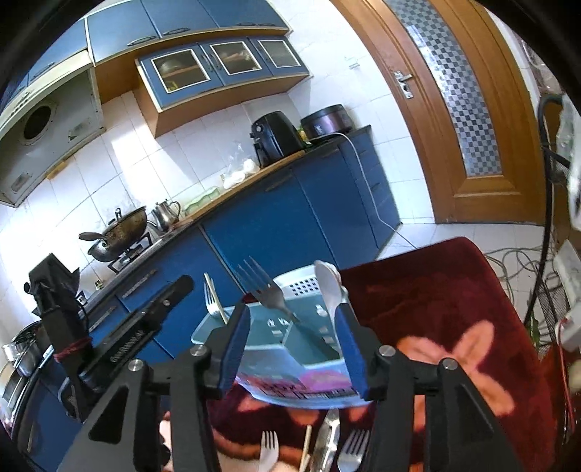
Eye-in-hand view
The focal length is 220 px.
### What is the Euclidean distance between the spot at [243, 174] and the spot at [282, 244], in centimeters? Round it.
Around 43 centimetres.

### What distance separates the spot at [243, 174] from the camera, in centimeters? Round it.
Around 105 centimetres.

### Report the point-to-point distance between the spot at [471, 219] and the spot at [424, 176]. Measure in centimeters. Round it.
Around 43 centimetres.

